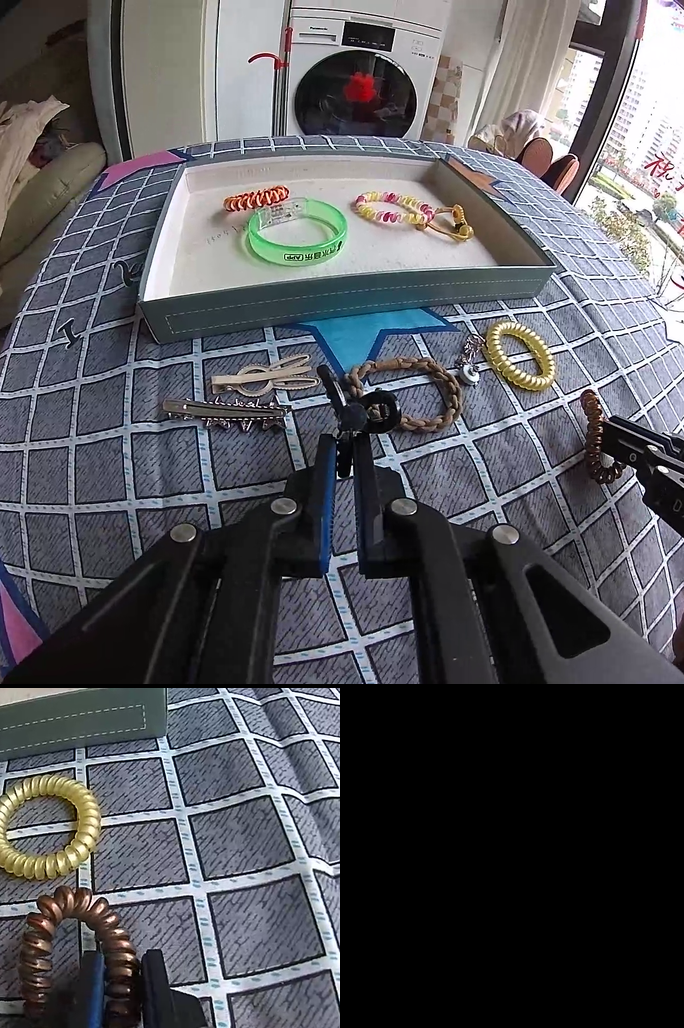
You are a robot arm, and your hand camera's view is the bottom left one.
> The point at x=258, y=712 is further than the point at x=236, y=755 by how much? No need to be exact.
0.03 m
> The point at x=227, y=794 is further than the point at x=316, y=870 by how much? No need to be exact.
0.03 m
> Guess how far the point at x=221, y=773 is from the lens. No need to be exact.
0.18 m
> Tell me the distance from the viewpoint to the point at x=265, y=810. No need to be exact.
0.16 m
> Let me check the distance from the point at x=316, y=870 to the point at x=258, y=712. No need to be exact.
0.11 m
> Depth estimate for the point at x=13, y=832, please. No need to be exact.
0.17 m
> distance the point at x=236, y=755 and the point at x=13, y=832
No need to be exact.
0.11 m
